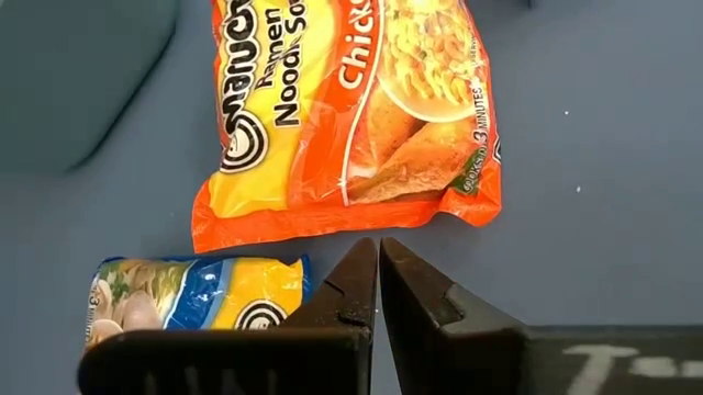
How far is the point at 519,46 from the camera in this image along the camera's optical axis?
0.145 meters

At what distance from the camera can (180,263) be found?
0.523ft

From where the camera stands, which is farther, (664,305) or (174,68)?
(174,68)

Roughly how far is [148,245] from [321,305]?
6.71 inches

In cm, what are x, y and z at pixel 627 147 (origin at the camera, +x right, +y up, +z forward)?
(9.8, 1.7, 12.5)

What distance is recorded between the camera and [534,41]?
0.471 ft

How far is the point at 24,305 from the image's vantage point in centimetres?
22.8

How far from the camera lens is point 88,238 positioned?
0.716ft

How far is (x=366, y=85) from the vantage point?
128 mm

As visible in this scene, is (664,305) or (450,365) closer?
(450,365)

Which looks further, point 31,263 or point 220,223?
point 31,263

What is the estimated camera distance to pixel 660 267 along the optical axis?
11.5 cm

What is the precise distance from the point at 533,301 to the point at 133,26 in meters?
0.259

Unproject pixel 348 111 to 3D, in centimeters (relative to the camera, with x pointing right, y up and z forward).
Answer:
(0.0, 3.0, 12.8)

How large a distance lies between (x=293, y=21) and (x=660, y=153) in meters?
0.138

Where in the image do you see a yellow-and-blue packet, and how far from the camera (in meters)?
[198,296], 0.148 meters

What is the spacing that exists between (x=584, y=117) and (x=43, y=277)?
0.310m

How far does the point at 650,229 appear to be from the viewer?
0.386 feet
